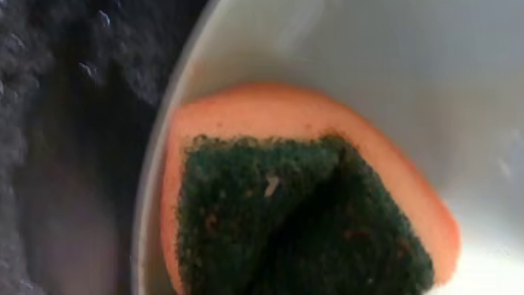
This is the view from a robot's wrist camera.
Seen from the camera, the orange-and-green sponge at (302, 236) lies at a depth of 9 centimeters.
The depth at the surface at (350, 197) is 9 centimeters.
The real-world distance between the orange-and-green sponge at (302, 236) and the plate at (463, 15) is approximately 5 centimeters.
The distance from the camera to the plate at (463, 15) is 9 centimeters.
